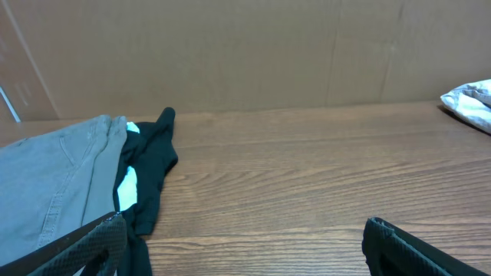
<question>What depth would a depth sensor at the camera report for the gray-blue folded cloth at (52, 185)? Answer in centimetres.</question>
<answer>31.7cm.</answer>
